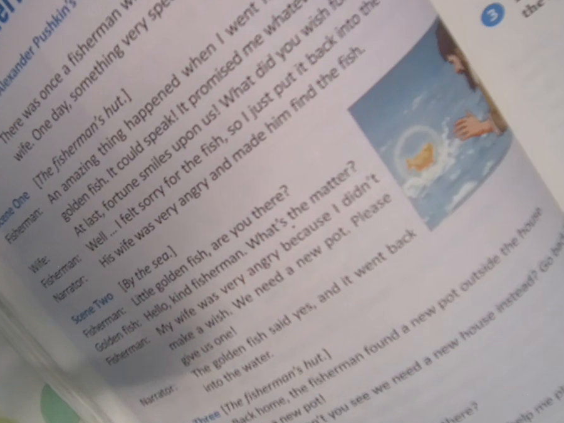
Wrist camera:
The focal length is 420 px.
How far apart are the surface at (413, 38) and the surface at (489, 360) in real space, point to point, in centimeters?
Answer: Roughly 9.1 centimeters.
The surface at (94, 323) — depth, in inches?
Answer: I'd say 5.2 inches.
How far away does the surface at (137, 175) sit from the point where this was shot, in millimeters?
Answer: About 110 millimeters.
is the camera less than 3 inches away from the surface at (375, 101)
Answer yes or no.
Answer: no
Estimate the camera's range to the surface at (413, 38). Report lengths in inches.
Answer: Roughly 5.0 inches from the viewpoint.
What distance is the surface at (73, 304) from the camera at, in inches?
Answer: It's roughly 5.1 inches from the lens.
